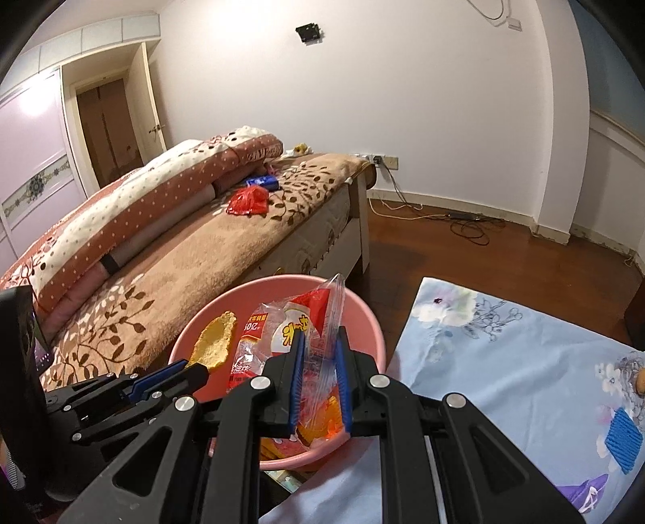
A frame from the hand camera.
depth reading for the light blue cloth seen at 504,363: 19.6cm.
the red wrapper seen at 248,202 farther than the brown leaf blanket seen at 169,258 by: 9.6cm.
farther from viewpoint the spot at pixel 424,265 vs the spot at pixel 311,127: The spot at pixel 311,127.
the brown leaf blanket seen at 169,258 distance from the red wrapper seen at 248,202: 20.7cm.
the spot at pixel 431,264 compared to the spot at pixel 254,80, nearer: The spot at pixel 431,264.
